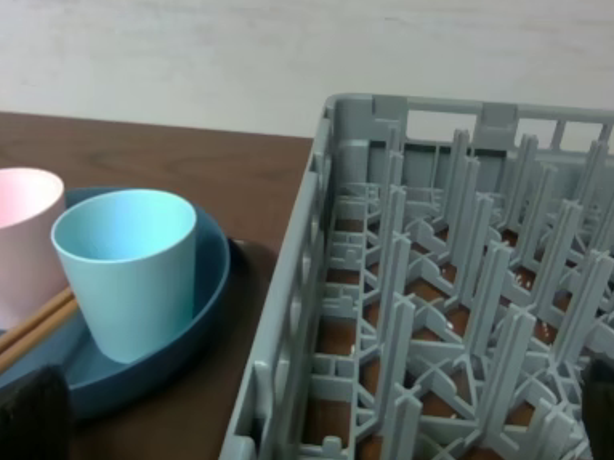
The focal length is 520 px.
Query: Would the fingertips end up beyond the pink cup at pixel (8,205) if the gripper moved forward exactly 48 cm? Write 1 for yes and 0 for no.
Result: 1
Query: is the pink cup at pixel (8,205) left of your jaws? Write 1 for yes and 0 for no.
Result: 1
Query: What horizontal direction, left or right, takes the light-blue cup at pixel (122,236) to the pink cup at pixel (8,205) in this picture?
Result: left
